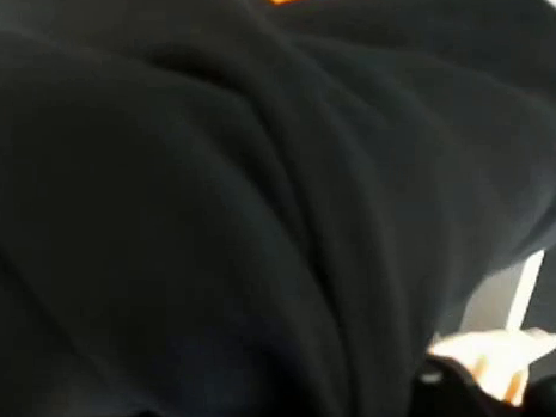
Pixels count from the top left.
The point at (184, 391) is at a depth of 4.0 in.
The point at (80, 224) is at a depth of 4.1 in.
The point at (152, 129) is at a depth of 4.2 in.
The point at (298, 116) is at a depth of 4.6 in.
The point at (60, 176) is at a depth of 4.2 in.
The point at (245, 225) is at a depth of 4.2 in.
